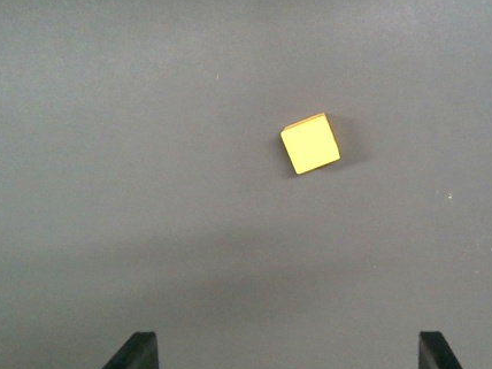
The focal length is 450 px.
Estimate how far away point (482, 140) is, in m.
0.523
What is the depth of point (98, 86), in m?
0.524
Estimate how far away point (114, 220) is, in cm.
56.0
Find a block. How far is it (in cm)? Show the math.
Location: (309, 141)
Edges: (301, 120), (319, 166)
Span in pixels = √((319 - 301)² + (166 - 120)²) = 49 px
Real span ≈ 5.3 cm
Distance from the camera = focal length · real span / span in pixels = 450 · 5.3 / 49 = 48.7 cm
